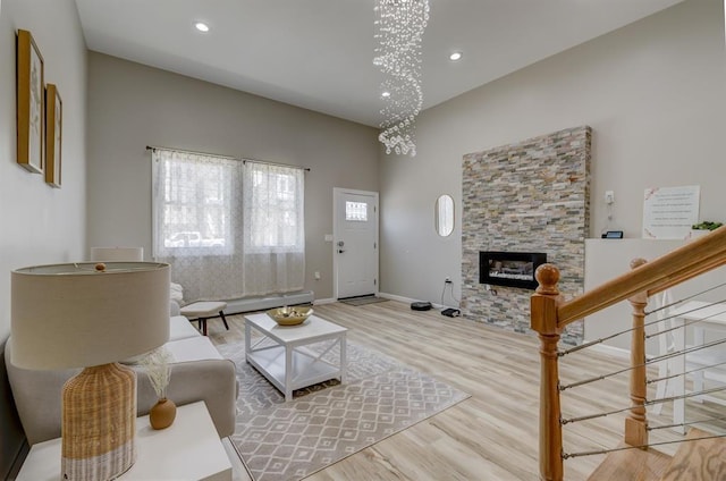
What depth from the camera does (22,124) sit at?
1419mm

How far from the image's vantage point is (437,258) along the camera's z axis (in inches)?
218

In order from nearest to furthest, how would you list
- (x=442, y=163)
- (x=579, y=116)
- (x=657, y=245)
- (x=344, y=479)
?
(x=344, y=479)
(x=657, y=245)
(x=579, y=116)
(x=442, y=163)

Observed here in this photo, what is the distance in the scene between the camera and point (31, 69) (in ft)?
4.90

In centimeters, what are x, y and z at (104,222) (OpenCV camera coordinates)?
(-318, -22, 409)

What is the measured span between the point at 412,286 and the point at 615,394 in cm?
364

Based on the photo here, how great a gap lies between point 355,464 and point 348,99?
194 inches

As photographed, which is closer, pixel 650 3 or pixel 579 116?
pixel 650 3

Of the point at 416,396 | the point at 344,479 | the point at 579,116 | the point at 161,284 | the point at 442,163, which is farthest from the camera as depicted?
the point at 442,163

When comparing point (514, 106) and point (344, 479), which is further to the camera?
point (514, 106)

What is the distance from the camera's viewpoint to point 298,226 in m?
5.58

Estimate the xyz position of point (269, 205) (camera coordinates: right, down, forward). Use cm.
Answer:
(-148, -55, 526)

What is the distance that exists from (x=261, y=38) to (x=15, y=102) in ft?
9.26

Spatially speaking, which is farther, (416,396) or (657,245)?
(657,245)

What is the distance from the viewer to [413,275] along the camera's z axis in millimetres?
5984

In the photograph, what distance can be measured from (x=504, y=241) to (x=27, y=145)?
4.50 metres

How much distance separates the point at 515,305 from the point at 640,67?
2.89m

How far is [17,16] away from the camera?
1440 mm

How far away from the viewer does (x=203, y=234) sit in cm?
466

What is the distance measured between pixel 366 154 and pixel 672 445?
5706 mm

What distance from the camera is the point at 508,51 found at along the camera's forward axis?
392 cm

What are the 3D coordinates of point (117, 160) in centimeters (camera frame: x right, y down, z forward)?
(-306, -100, 413)

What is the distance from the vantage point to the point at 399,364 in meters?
3.14
